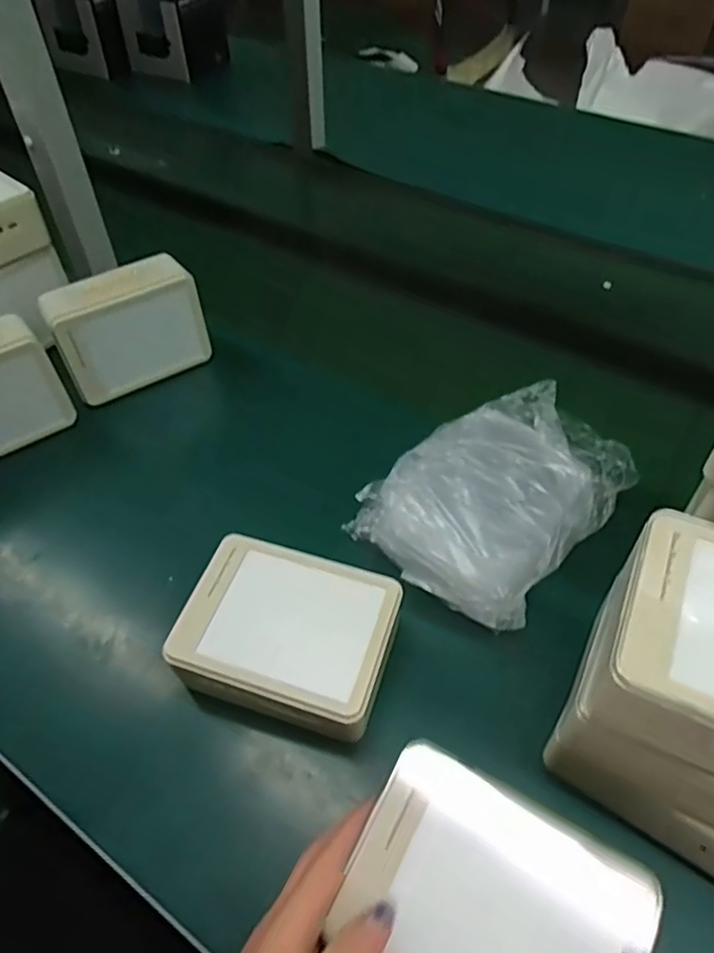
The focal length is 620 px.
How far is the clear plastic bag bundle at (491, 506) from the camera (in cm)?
50.2
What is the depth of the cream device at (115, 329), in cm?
61.8
